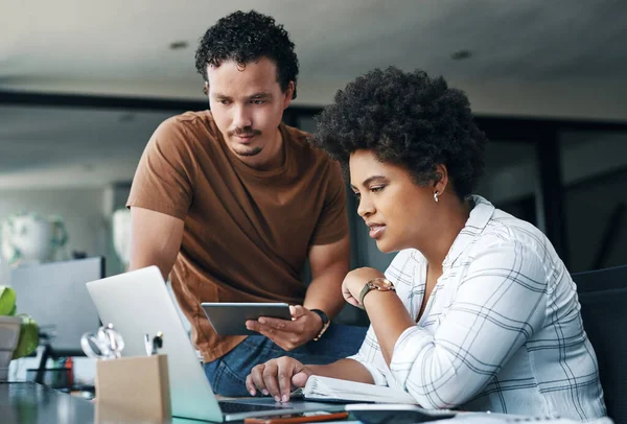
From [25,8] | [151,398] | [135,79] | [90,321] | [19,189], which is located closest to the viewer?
[151,398]

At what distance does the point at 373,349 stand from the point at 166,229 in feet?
2.07

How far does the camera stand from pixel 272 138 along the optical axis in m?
2.09

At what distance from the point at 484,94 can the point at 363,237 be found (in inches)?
60.6

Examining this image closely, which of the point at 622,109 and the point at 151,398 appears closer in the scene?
the point at 151,398

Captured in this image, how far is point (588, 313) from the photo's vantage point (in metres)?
1.40

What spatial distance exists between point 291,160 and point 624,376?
1.14 m

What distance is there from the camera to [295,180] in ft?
7.20

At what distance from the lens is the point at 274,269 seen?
2.15 meters

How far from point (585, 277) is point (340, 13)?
3206mm

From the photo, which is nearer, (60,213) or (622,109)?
(622,109)

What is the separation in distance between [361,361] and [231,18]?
0.98 metres

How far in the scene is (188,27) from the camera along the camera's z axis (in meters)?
4.46

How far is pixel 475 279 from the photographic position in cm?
124

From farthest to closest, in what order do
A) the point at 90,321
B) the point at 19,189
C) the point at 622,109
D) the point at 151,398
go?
the point at 19,189 > the point at 622,109 > the point at 90,321 > the point at 151,398

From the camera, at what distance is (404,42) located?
4918 millimetres

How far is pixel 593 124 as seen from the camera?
6316mm

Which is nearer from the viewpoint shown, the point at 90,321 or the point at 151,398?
the point at 151,398

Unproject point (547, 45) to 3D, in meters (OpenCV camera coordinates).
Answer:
(1.55, -1.11, 5.17)

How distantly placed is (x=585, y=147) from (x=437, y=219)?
17.8 feet

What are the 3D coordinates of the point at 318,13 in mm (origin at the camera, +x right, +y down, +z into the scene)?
(26, -1116, 4367)

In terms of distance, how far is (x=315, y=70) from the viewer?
17.8 feet

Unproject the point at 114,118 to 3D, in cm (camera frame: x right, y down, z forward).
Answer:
(-151, -71, 591)
